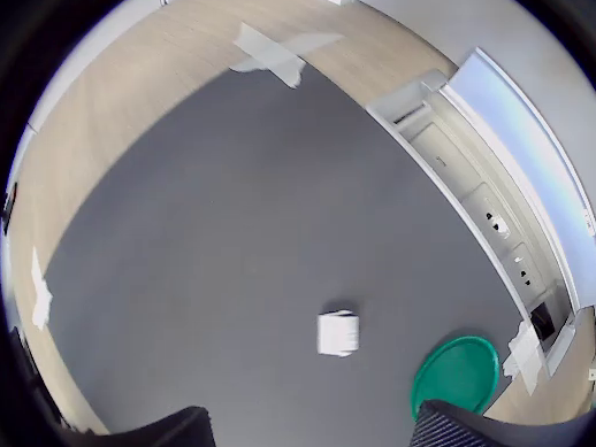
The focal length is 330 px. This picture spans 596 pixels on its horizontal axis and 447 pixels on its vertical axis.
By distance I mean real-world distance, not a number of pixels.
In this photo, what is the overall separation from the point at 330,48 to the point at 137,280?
0.27m

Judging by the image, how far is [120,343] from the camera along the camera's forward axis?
0.20m

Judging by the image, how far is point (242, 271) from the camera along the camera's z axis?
8.55 inches

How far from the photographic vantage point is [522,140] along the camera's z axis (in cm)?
21.5

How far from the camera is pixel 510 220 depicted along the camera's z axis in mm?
312

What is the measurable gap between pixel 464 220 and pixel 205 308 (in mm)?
204

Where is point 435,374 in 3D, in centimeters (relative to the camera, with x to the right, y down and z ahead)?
(10.1, 11.1, 20.1)

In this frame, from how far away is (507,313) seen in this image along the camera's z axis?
0.21 meters

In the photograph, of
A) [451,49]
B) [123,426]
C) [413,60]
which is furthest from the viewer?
[413,60]

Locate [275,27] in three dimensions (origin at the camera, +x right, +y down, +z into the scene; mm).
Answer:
(-31, -217, 272)

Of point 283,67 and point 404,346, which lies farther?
point 283,67

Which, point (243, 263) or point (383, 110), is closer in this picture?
point (243, 263)

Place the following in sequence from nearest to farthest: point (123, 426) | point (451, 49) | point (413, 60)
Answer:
point (123, 426)
point (451, 49)
point (413, 60)

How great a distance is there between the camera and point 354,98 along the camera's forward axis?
249 mm

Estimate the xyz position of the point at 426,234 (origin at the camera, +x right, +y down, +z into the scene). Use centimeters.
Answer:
(9.3, 0.7, 22.4)

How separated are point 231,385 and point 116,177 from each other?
0.648ft

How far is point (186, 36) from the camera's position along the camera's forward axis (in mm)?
274

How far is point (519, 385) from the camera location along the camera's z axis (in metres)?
0.20

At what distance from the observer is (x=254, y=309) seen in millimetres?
212

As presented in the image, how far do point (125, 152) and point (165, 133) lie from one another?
0.04m

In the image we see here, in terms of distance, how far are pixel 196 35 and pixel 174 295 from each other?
0.29m

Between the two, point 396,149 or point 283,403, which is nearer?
point 283,403

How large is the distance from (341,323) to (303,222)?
7.2 centimetres
